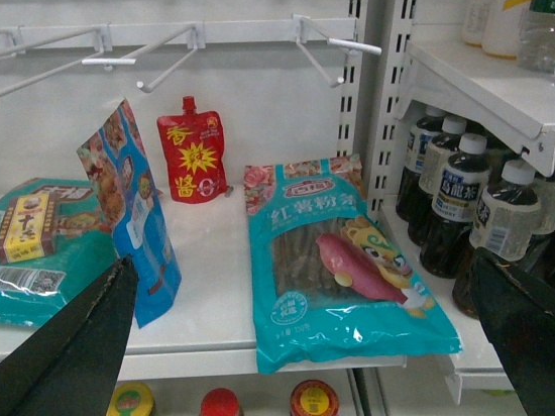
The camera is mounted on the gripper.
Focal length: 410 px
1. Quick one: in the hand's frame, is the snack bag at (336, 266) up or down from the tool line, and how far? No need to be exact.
Move 0.25 meters down.
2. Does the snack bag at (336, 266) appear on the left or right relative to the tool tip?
Hmm, right.
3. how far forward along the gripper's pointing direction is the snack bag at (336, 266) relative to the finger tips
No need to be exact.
Roughly 0.28 meters ahead of the tips.
